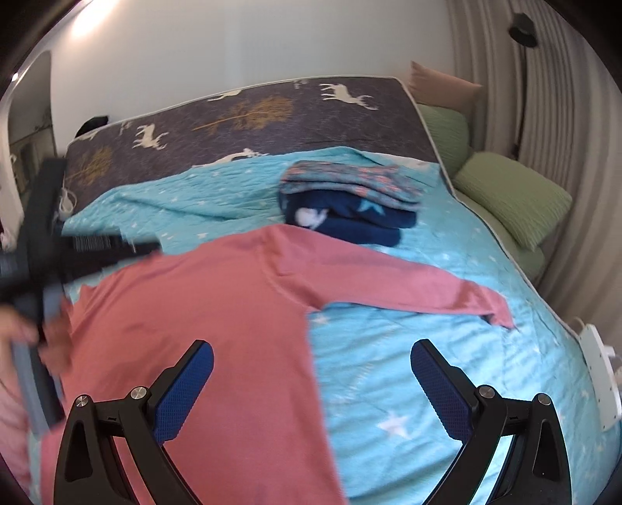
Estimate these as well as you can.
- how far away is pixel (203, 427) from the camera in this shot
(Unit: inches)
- I'd say 5.8 in.
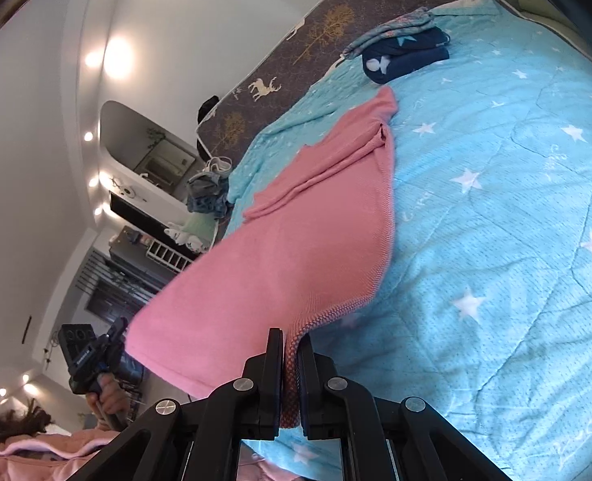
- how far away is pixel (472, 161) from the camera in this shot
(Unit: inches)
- I'd say 6.7 in.
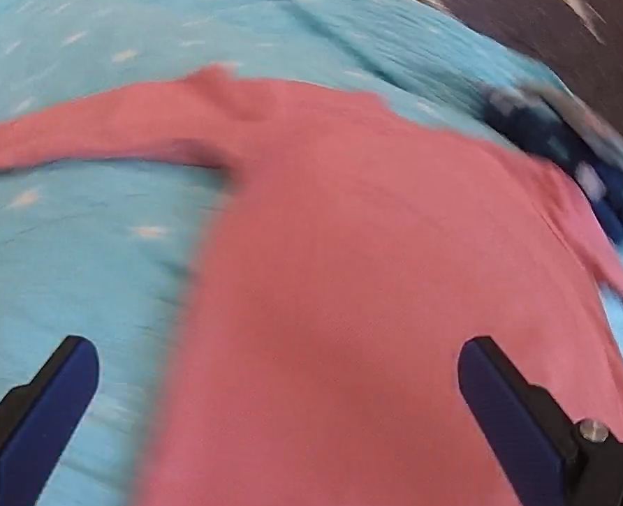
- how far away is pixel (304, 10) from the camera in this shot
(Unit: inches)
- I'd say 26.4 in.
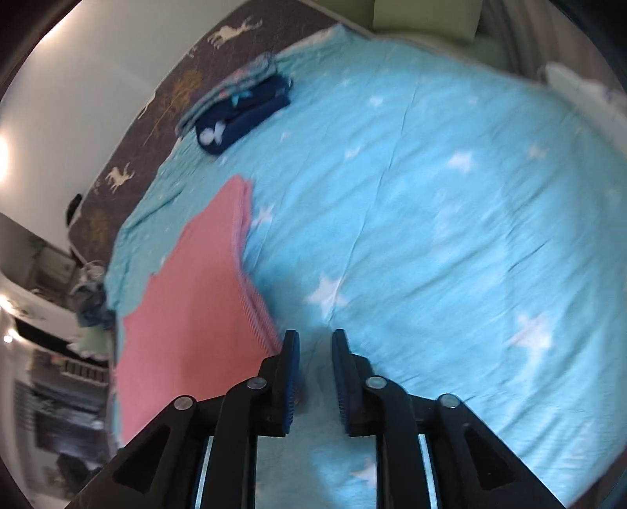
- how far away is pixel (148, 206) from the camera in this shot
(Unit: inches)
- I'd say 31.3 in.
